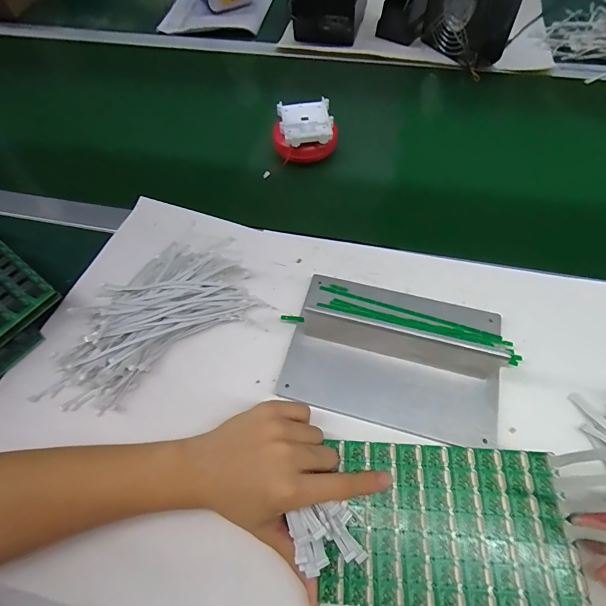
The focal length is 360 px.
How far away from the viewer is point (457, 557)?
0.270 m

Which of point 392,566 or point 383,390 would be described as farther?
point 383,390

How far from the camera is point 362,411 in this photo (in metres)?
0.330

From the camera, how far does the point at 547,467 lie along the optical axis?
11.66 inches

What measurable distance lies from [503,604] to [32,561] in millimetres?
363

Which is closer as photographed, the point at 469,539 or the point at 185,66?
the point at 469,539

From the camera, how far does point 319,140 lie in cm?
46.0

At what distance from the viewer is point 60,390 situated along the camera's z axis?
35.1 cm

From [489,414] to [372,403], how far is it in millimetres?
105

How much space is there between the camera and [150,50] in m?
0.660

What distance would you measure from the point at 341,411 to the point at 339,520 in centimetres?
9.0

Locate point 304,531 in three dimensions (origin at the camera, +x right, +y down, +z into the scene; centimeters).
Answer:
(0.1, 16.0, 25.3)

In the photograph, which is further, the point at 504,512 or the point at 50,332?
the point at 50,332

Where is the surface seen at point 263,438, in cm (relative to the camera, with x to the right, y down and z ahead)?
(-3.0, 10.2, 27.1)

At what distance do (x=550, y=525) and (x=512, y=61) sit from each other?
70.0cm

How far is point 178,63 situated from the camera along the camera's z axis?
28.26 inches

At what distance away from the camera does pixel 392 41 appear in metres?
0.690

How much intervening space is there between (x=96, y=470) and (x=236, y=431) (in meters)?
0.109

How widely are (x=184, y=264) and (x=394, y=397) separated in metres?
0.262

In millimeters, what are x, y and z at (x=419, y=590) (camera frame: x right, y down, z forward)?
(84, 208, 261)

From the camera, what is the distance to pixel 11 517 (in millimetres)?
263

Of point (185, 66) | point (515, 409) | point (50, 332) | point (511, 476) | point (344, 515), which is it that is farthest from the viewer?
point (185, 66)

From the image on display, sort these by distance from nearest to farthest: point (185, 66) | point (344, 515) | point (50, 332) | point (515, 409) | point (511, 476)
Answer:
1. point (344, 515)
2. point (511, 476)
3. point (515, 409)
4. point (50, 332)
5. point (185, 66)
